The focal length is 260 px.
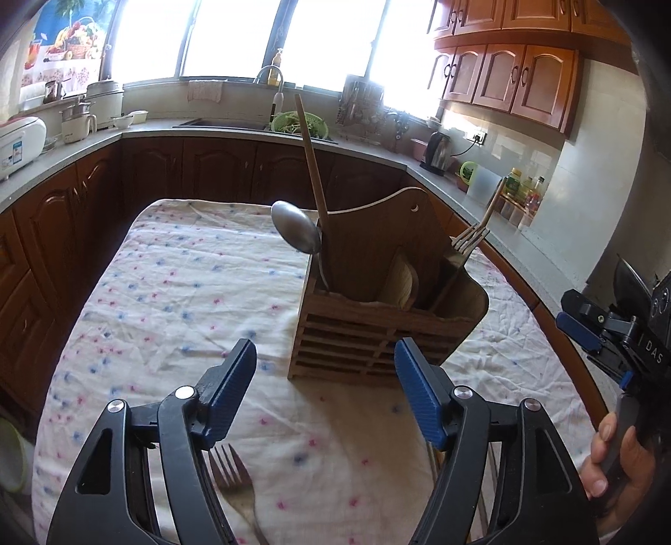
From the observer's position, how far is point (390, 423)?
0.218 meters

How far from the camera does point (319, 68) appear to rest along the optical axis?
132.9cm

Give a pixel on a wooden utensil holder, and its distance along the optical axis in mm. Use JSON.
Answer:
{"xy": [377, 318], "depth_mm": 182}

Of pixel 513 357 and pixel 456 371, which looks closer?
pixel 456 371

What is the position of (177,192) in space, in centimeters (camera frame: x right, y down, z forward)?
(-70.9, -40.3, 107.5)

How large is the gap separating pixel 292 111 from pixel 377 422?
1.493 m

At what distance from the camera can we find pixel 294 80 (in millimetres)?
1308

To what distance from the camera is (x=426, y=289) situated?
0.228m

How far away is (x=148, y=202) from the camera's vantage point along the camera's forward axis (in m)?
1.066

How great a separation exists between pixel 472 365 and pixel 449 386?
28.7cm

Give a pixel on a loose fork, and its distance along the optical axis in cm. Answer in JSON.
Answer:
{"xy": [233, 473], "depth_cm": 14.8}

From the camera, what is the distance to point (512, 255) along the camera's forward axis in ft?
1.845

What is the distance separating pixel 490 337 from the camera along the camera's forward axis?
352 mm

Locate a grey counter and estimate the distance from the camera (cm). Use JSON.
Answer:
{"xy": [251, 130], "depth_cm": 105.2}

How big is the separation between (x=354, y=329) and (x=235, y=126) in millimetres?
1414

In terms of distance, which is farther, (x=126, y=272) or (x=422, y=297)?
(x=126, y=272)

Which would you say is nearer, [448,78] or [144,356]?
[144,356]

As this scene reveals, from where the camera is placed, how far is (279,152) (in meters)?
1.053

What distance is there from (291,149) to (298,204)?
0.280m

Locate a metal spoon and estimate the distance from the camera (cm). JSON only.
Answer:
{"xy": [295, 231], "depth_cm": 13.6}

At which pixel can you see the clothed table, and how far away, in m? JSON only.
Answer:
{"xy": [176, 293], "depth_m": 0.282}

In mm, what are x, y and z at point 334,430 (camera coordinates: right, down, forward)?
(10, 140, 203)
